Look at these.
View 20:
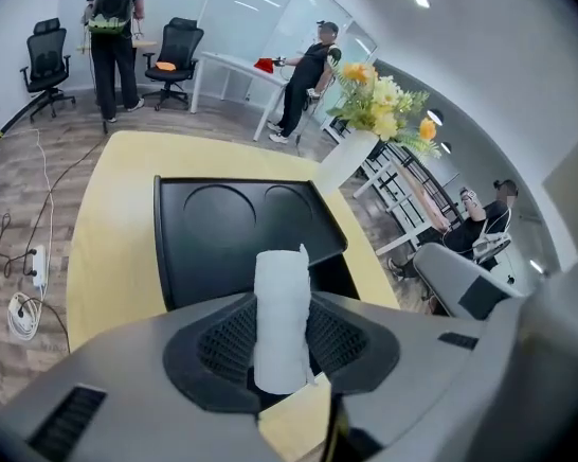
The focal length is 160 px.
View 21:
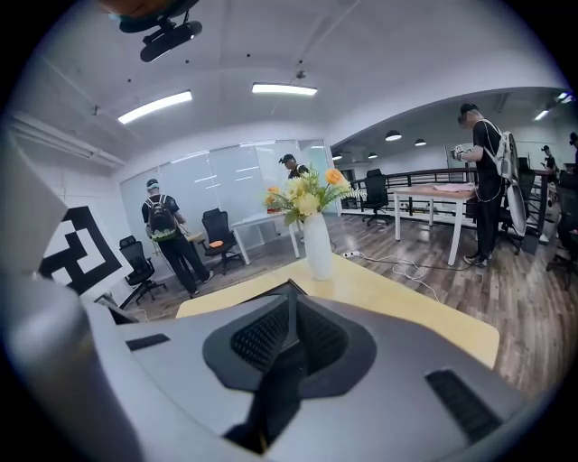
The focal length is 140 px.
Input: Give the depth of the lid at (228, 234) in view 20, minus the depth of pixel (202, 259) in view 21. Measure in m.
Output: -2.310 meters
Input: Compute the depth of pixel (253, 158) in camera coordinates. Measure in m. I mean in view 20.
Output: 0.324 meters
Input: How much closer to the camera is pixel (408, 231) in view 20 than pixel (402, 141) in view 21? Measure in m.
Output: 0.972 meters
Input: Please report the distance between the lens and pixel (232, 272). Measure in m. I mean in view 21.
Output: 2.030 meters
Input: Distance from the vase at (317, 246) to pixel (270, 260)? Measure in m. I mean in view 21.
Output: 1.929 meters
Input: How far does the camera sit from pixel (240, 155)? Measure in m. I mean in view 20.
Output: 0.307 meters
